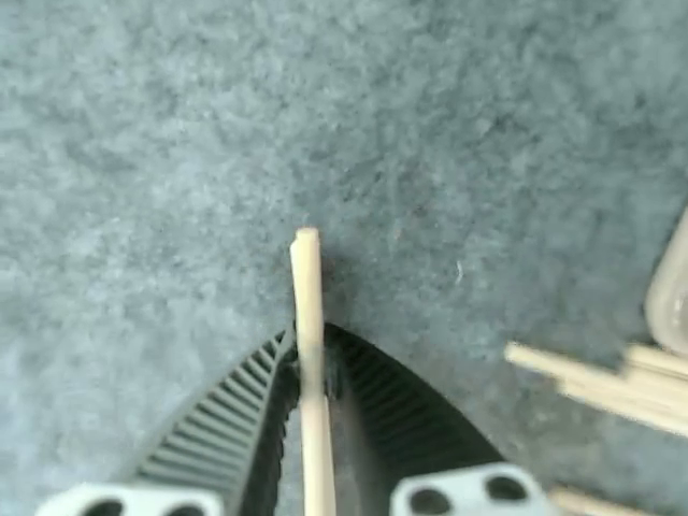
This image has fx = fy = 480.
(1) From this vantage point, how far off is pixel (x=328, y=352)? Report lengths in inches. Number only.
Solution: 4.6
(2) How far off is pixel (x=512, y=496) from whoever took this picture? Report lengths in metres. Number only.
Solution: 0.075
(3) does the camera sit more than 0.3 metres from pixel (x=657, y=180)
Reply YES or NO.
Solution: NO
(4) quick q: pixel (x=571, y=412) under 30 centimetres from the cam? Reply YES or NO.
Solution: YES
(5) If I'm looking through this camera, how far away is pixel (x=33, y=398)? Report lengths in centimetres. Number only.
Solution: 13.0
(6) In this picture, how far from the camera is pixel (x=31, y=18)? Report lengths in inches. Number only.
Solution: 3.7
